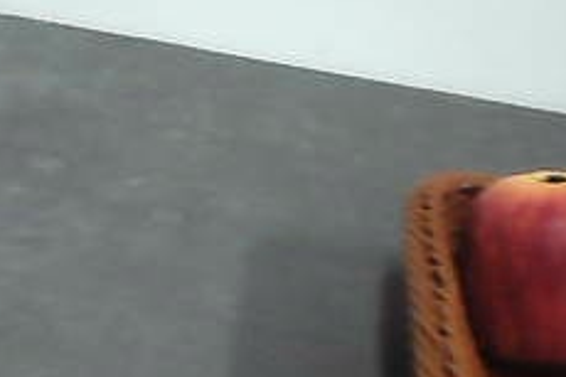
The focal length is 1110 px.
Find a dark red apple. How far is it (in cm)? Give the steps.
Pixel: (559, 242)
Opposite edges: (559, 171), (559, 363)
Apparent size = 363 - 171 = 192 px
Physical size ≈ 7.1 cm
Distance = focal length · physical size / apparent size = 1110 · 7.1 / 192 = 41.0 cm
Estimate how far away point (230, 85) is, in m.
0.698
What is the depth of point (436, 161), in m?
0.632
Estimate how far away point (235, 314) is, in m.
0.462
